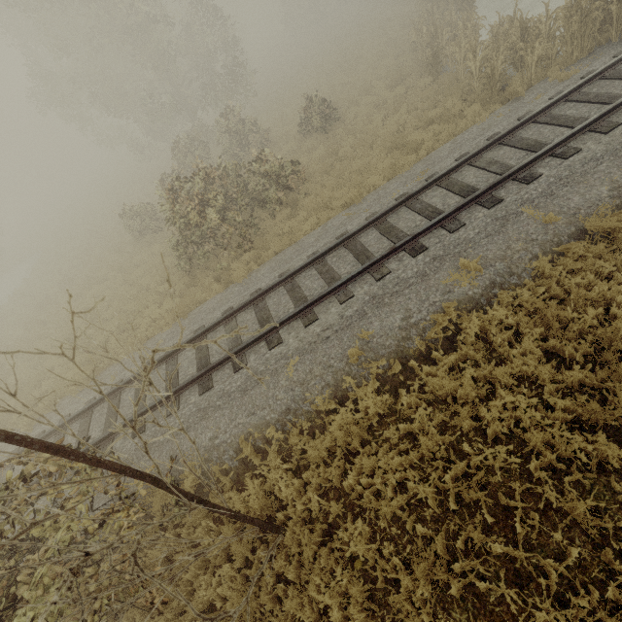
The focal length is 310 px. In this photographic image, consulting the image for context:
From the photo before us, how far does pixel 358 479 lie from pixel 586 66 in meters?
13.3

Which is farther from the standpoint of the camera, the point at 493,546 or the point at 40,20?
the point at 40,20

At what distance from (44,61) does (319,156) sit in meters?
30.4

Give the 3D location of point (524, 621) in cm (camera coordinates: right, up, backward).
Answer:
(261, -380, -381)

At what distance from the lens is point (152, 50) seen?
62.9ft

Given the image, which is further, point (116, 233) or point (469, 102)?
point (116, 233)

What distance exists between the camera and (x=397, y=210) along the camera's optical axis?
8867mm

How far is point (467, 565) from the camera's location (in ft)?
13.9

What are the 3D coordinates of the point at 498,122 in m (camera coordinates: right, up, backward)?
(5.80, 5.83, -9.64)

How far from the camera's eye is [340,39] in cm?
3050

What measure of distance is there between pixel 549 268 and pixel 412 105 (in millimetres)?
11694

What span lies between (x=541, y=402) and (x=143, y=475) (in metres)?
5.89

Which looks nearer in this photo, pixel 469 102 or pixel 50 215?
pixel 469 102

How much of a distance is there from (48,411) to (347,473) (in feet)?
36.1

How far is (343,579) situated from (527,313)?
540cm

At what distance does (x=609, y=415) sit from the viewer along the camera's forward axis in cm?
459

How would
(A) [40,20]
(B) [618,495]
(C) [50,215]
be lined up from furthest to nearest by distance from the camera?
1. (C) [50,215]
2. (A) [40,20]
3. (B) [618,495]

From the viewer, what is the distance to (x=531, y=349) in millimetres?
5465

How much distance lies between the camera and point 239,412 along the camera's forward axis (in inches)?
278

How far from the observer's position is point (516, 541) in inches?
168

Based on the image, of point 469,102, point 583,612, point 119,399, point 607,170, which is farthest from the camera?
point 469,102

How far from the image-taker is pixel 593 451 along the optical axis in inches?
172
